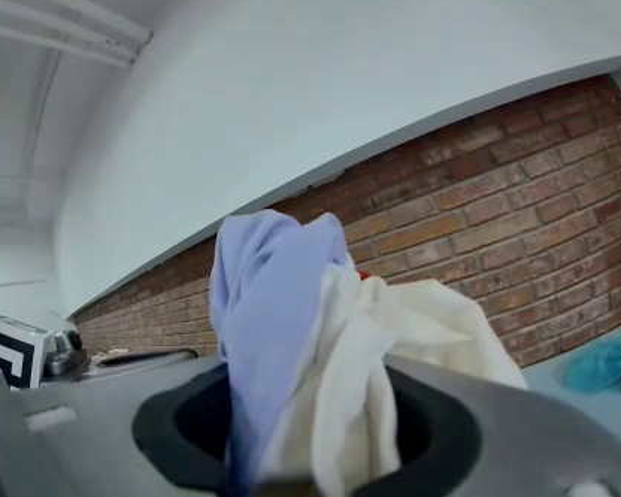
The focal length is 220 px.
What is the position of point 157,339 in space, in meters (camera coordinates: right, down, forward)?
(-0.904, 0.553, 1.143)

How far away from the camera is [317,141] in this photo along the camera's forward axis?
503mm

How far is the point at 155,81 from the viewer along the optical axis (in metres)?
0.803

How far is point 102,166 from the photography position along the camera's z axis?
1119mm

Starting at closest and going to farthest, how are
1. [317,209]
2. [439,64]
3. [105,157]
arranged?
[439,64] < [317,209] < [105,157]

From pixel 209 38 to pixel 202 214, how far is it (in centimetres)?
72.3

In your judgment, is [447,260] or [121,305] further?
[121,305]

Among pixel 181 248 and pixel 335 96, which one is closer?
pixel 335 96

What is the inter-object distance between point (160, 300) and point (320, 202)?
3.399 feet

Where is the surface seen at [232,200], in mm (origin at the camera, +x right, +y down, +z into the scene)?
(-228, -139, 626)

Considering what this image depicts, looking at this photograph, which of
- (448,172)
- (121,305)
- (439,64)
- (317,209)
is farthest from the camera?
(121,305)

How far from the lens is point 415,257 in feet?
1.840

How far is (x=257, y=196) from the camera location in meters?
0.587

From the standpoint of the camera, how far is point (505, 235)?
461mm

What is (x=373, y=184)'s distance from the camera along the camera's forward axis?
1.933ft

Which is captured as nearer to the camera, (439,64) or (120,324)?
(439,64)

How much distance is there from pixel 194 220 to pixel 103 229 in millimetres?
1004

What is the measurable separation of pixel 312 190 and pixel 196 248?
58.2 cm

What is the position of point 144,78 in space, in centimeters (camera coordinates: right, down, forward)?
(-90.1, -91.9, 86.3)

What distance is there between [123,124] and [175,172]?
0.752 meters

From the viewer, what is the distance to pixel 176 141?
0.730 m

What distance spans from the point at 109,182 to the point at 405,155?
5.092 ft

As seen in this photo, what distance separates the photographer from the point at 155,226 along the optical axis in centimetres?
81.7
